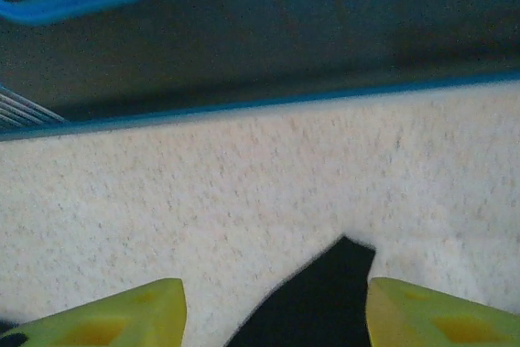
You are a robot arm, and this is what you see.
Shift needed to aim at the shirt at 319,315, excluding any forward motion?
(A) left by 3.3 cm, then down by 13.9 cm
(B) right by 3.3 cm, then up by 13.9 cm
(C) right by 3.3 cm, then down by 13.9 cm
(D) left by 3.3 cm, then up by 13.9 cm
(C) right by 3.3 cm, then down by 13.9 cm
What forward distance along the approach axis separates the fingertips from the shirt at 319,315?
(A) 11.3 cm
(B) 6.0 cm
(A) 11.3 cm
